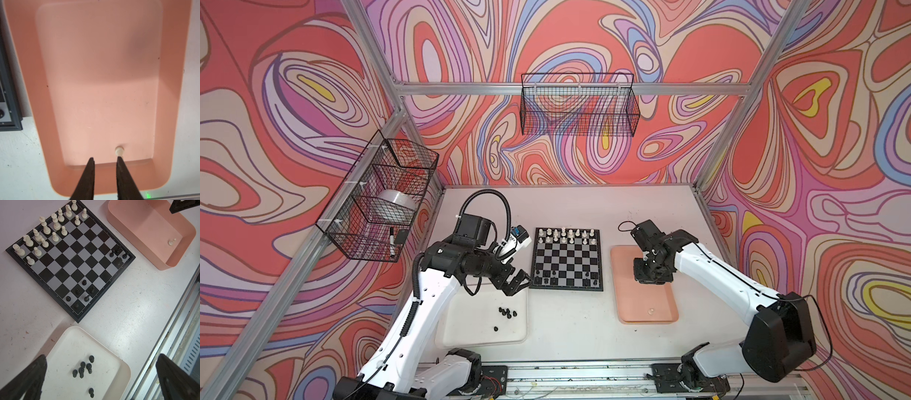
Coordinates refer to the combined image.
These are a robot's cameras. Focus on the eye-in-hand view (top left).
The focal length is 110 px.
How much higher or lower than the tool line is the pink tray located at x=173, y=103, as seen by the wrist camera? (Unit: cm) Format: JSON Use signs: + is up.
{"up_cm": 1.6}

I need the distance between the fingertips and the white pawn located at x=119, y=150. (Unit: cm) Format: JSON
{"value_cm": 11.4}

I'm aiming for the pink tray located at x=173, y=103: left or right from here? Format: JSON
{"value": "right"}

